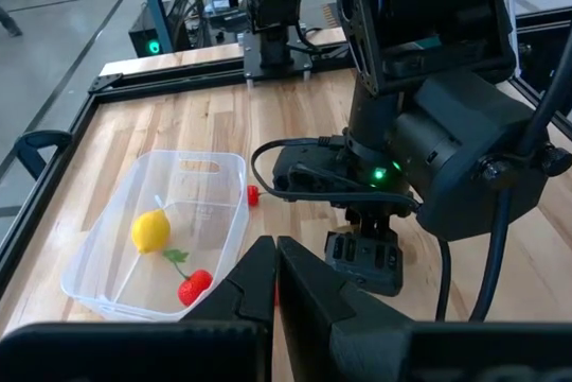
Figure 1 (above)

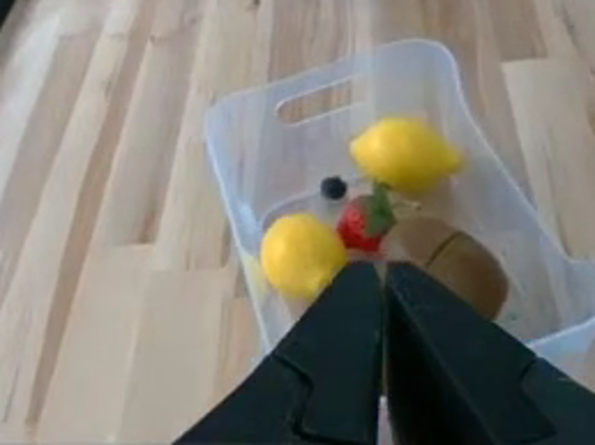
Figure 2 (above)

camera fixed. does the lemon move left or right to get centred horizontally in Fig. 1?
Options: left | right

right

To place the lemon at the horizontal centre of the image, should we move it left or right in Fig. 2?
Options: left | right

left

